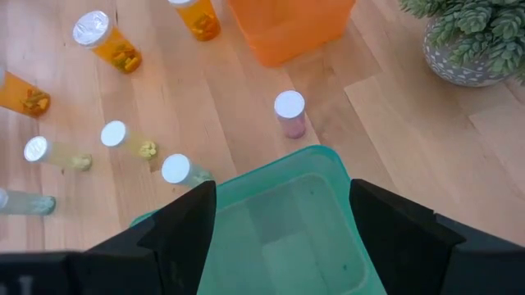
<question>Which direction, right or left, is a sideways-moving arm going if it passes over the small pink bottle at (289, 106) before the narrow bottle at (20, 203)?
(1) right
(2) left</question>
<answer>(2) left</answer>
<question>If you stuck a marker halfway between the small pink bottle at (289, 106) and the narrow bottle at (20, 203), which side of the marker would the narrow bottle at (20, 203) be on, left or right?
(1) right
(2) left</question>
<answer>(2) left</answer>
